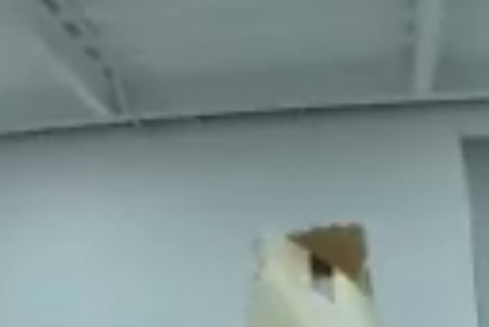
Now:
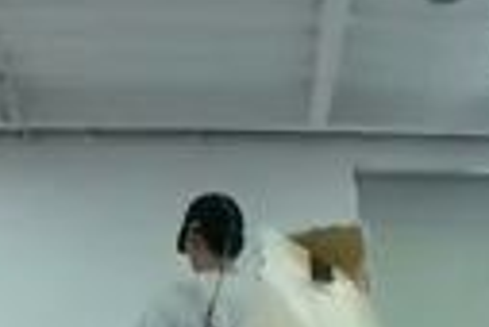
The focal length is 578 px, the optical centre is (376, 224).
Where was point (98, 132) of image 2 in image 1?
[206, 118]
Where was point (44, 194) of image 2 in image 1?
[159, 181]
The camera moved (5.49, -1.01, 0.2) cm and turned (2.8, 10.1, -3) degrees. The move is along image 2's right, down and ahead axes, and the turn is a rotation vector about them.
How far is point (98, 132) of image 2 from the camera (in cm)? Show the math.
Match in image 1: (206, 118)
Lens distortion: too large to triangulate
Depth ≈ 316.4 cm
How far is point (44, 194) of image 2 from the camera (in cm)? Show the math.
Match in image 1: (159, 181)
Lens distortion: too large to triangulate
Depth ≈ 299.9 cm
